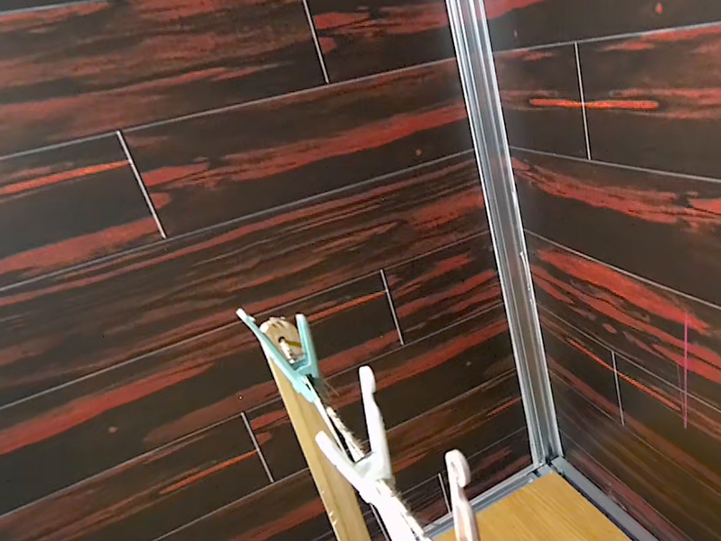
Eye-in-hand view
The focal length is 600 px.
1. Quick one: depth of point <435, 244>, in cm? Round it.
The camera is 90 cm from point <435, 244>.
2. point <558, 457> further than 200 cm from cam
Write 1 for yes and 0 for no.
0
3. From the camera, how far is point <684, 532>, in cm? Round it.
It's 67 cm away.
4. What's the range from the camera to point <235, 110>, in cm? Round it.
80 cm, roughly.
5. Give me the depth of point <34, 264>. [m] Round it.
Somewhere near 0.78 m.
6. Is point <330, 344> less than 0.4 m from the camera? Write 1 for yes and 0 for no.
0
